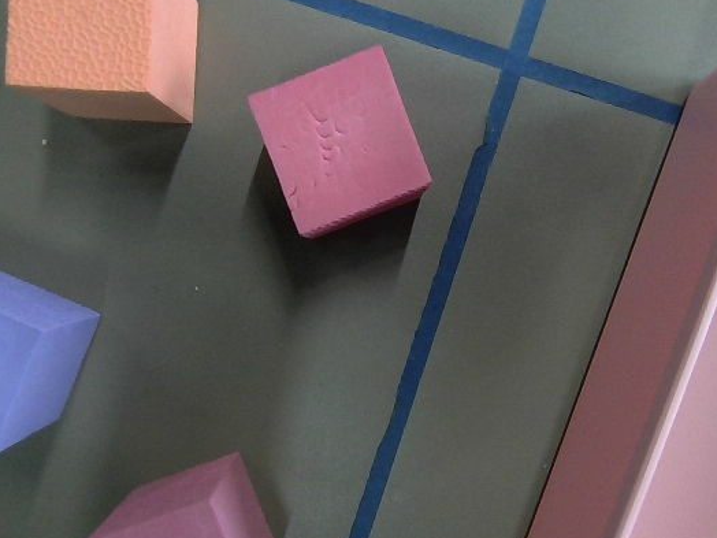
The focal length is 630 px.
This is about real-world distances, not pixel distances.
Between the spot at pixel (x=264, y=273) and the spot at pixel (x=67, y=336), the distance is 9.6 cm.
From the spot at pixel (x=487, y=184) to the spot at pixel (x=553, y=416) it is 12.4 cm.
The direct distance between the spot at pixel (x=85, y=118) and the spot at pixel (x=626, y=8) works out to 27.5 cm.
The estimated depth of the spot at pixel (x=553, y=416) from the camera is 32.1 cm.
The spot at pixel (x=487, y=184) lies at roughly 31.7 cm from the camera.
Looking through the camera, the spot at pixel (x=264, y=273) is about 32.2 cm away.
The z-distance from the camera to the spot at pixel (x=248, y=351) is 32.4 cm.
